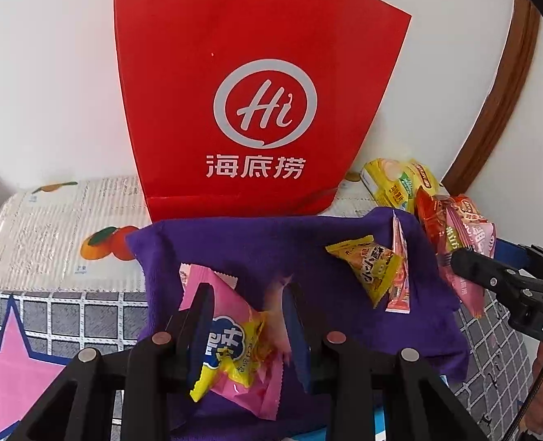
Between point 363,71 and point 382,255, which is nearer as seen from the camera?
point 363,71

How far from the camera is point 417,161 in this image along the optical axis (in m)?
0.480

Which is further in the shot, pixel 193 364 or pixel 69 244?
pixel 69 244

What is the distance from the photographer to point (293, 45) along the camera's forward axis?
5.77 inches

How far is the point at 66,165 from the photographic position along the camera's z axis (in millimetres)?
268

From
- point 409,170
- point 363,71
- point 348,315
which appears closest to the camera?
point 363,71

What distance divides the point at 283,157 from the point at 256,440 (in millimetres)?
242

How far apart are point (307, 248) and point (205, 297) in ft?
0.632

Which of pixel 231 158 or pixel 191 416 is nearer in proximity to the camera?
pixel 191 416

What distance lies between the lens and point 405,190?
0.340 m

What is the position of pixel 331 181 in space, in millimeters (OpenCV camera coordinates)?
(69, -44, 277)

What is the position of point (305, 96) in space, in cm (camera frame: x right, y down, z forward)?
(2.9, -9.9, 18.4)

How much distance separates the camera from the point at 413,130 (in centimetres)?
40.9

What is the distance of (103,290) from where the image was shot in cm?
20.6

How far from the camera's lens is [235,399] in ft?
0.484

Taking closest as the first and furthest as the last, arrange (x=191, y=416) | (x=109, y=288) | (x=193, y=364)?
(x=193, y=364)
(x=191, y=416)
(x=109, y=288)

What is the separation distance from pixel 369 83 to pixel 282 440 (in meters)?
0.307

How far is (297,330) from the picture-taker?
0.085 meters

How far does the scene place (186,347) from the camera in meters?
0.068

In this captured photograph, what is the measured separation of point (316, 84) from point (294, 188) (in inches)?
4.65

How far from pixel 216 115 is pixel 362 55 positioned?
130 millimetres

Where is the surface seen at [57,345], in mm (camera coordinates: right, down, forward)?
(-204, 122, 153)

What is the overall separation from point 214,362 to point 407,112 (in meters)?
0.463
